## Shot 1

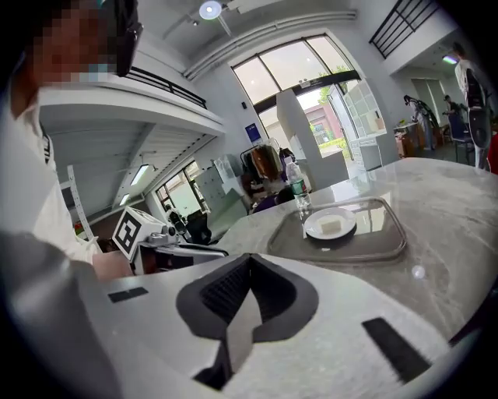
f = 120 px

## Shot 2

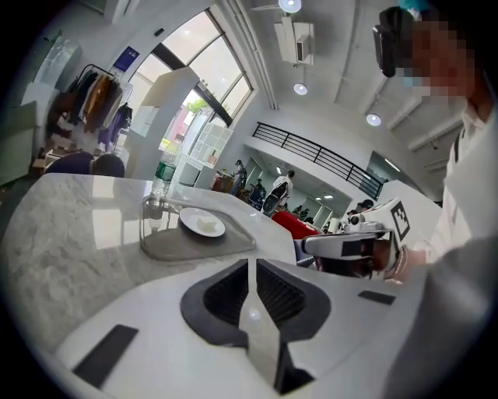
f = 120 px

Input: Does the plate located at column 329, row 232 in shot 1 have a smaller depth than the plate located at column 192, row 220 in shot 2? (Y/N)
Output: Y
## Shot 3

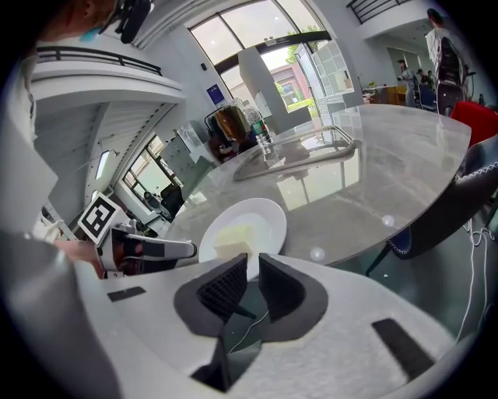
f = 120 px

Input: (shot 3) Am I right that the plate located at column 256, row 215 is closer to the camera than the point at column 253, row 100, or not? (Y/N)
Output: Y
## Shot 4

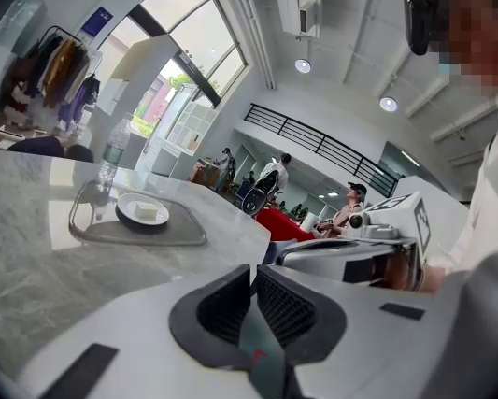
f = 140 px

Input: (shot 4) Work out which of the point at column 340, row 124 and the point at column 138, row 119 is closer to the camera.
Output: The point at column 138, row 119
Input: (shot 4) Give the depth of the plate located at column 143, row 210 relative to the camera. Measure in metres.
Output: 0.3m
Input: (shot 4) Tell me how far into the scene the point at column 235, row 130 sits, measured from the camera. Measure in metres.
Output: 5.1m
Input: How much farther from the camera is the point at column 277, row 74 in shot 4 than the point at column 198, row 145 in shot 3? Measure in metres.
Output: 2.0m
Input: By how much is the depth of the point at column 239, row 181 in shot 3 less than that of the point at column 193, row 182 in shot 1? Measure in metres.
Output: 3.9m
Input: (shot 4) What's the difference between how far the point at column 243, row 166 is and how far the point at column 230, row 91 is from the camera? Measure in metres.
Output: 3.1m
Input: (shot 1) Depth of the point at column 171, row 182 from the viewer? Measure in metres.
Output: 4.5m
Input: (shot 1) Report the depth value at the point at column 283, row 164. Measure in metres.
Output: 2.7m
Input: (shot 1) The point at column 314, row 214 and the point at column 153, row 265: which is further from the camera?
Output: The point at column 314, row 214
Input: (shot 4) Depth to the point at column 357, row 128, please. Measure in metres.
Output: 3.9m
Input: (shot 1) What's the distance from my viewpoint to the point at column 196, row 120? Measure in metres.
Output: 2.0m
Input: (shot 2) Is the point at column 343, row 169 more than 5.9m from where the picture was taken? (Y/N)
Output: N
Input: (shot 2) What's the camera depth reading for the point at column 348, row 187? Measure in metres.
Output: 3.8m
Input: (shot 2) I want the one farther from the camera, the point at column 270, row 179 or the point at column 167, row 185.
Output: The point at column 270, row 179
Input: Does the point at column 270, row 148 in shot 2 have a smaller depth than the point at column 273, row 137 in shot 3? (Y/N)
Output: N
